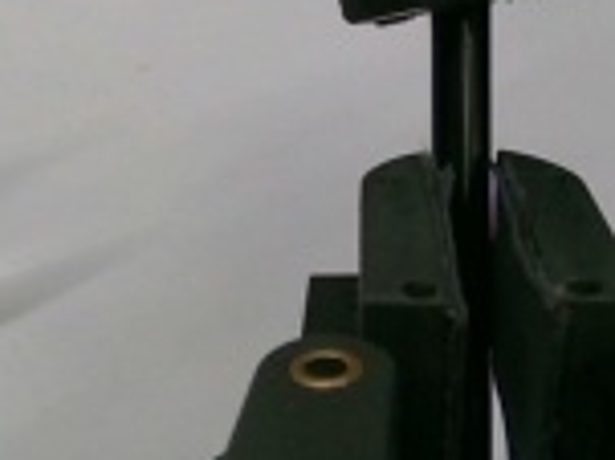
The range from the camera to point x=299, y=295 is 27.1 centimetres.
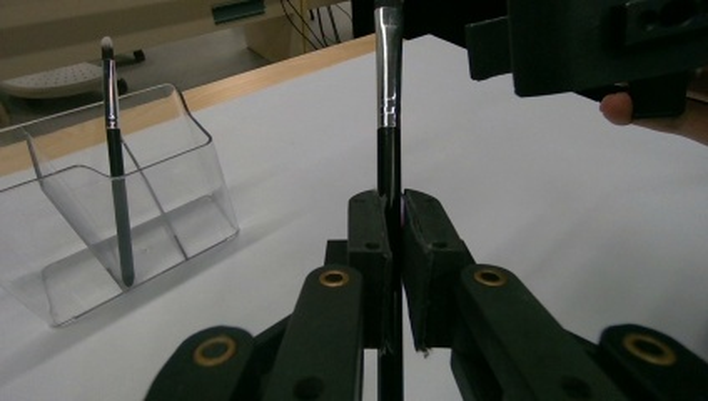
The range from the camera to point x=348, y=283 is 6.8 centimetres.
